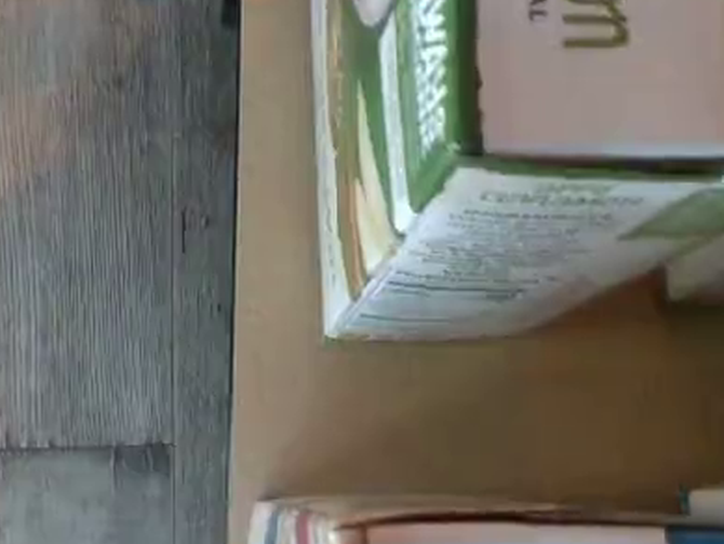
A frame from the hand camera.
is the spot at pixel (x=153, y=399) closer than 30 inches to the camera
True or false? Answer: true
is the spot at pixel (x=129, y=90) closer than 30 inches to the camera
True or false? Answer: true
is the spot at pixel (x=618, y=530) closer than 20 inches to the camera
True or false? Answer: true
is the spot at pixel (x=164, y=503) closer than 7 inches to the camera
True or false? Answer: false
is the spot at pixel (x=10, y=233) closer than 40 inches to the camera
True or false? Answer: true
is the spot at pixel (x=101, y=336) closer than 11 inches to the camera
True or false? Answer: false
